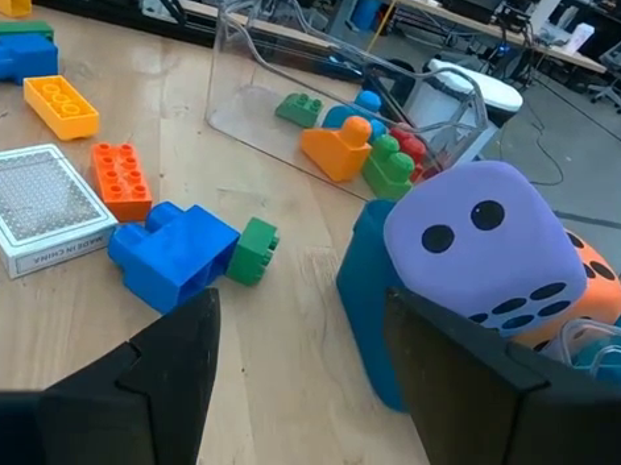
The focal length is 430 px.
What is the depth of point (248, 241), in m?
0.275
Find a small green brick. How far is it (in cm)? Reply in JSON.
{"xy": [259, 240], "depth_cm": 27.9}
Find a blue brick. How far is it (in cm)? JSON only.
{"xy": [170, 254], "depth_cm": 24.7}
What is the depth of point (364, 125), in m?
0.393
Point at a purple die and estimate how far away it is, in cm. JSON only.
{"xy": [484, 256], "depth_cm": 20.6}
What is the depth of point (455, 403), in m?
0.072
